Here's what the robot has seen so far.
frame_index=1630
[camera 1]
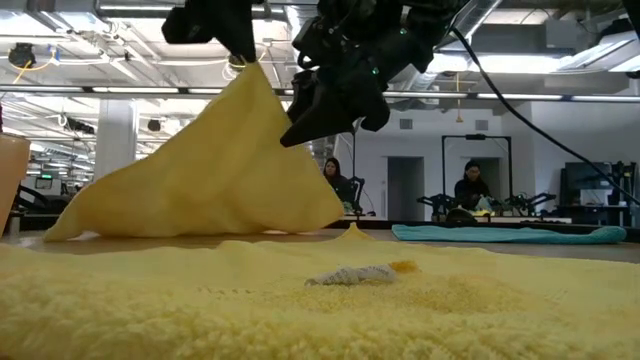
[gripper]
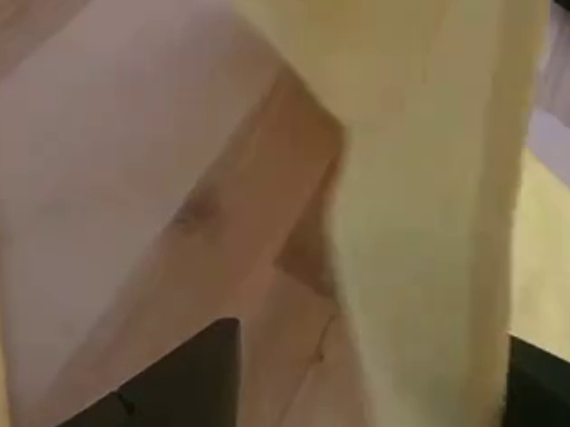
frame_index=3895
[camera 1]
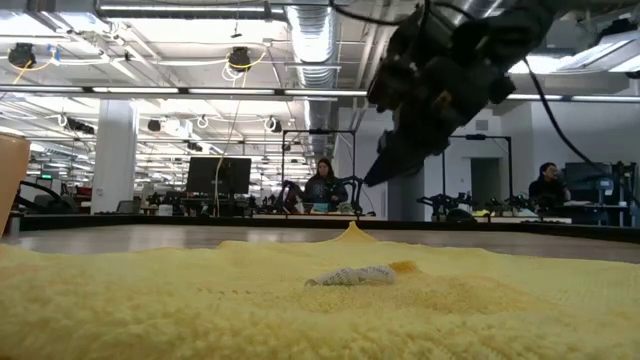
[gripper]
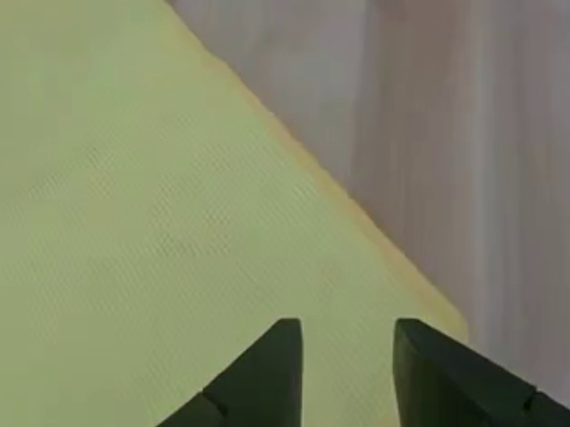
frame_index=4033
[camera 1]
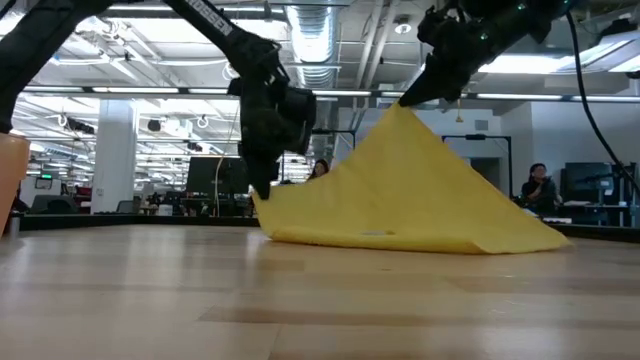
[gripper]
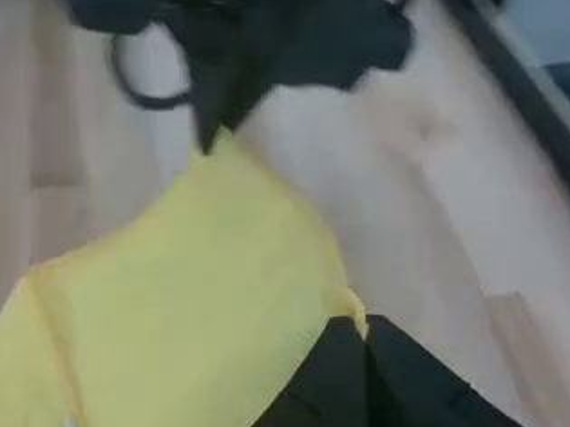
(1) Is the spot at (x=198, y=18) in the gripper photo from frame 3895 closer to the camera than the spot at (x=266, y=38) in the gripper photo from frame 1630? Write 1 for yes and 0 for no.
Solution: 1
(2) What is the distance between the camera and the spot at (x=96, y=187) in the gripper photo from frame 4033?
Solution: approximately 39.1 centimeters
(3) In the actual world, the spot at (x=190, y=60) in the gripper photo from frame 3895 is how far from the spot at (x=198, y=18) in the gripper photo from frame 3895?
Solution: approximately 2.5 centimeters
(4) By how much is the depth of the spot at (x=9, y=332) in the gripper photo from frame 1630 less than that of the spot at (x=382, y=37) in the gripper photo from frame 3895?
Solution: 3.1 centimeters
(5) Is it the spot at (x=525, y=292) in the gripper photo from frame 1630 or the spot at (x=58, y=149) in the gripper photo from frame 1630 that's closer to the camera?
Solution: the spot at (x=58, y=149) in the gripper photo from frame 1630
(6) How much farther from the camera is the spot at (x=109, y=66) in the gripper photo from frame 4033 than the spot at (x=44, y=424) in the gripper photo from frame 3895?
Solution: 28.3 centimeters
